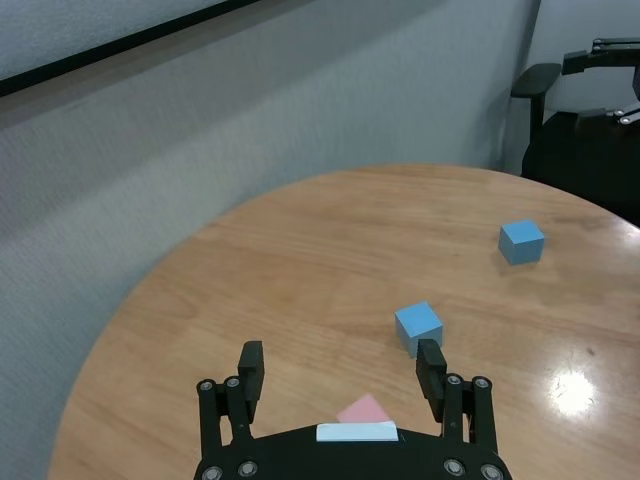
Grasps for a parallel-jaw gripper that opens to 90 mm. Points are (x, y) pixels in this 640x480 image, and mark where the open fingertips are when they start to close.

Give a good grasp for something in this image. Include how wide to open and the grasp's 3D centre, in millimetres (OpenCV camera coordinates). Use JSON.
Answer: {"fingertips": [[492, 253], [545, 244]], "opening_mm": 53, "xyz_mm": [208, 5, 399]}

